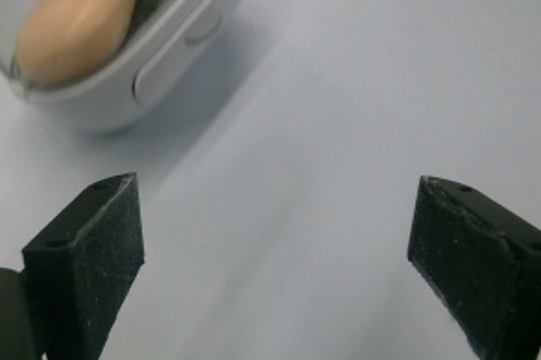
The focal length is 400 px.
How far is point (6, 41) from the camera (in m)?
0.178
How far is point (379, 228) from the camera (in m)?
0.192
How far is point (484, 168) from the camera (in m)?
0.201
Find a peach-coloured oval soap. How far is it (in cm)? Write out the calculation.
Pixel: (72, 30)
Opposite edges: (17, 38), (124, 38)
Apparent size = 124 - 17 = 107 px
Actual size ~ 4.4 cm
Distance from the camera = focal length * actual size / apparent size = 400 * 4.4 / 107 = 16.4 cm
